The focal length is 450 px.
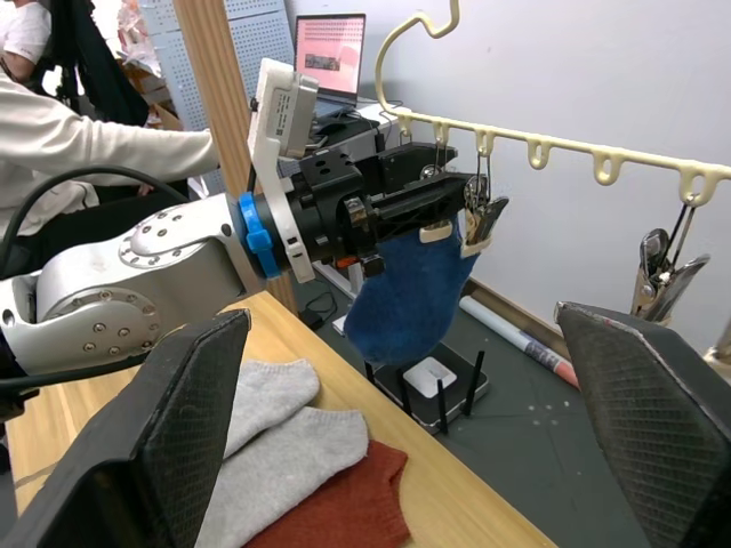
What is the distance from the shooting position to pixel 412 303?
0.34m

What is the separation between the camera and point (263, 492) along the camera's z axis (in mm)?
339

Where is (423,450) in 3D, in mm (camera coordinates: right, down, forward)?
(49, 153, 376)

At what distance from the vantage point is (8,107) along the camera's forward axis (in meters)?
0.74

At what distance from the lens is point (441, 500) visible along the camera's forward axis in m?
0.34

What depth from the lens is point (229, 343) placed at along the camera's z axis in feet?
0.30

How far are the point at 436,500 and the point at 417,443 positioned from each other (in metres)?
0.05

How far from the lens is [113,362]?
0.23 metres

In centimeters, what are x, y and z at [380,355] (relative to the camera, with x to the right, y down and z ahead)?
(1.3, 7.3, 38.1)

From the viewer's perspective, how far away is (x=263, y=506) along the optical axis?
0.33 meters

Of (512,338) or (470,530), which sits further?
(512,338)

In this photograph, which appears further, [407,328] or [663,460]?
[407,328]

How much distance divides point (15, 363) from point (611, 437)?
25.4 cm

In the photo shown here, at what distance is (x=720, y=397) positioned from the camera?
0.06 metres

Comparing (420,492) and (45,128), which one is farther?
(45,128)

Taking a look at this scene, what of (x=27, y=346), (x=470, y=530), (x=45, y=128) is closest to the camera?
(x=27, y=346)

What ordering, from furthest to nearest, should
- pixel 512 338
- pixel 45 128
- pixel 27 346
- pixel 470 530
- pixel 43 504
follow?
pixel 512 338 → pixel 45 128 → pixel 470 530 → pixel 27 346 → pixel 43 504

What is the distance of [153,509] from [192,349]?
0.03 m

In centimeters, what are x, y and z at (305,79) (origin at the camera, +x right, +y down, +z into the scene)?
(-3.0, -9.5, 22.0)

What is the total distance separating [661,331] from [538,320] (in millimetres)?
1330

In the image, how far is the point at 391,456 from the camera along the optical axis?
0.36 m

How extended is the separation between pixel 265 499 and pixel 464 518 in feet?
0.49

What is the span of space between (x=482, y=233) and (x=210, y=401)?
0.700 feet
